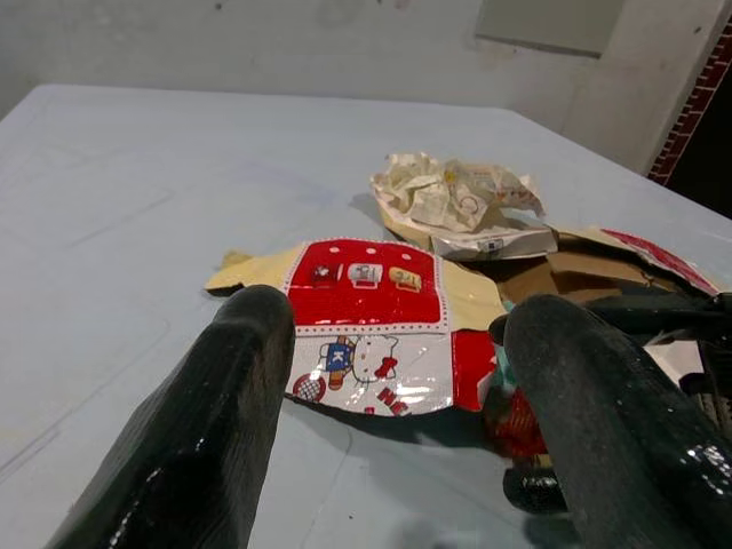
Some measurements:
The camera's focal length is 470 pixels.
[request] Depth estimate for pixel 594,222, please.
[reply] I'd estimate 45.8 centimeters.
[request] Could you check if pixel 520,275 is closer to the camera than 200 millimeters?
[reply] no
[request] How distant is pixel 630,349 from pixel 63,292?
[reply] About 28.3 centimeters.
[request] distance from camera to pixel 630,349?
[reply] Estimated at 7.2 centimeters.
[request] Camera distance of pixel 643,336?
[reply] Its depth is about 16.1 centimeters.
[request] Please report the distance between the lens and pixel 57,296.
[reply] Close to 25.4 centimeters.
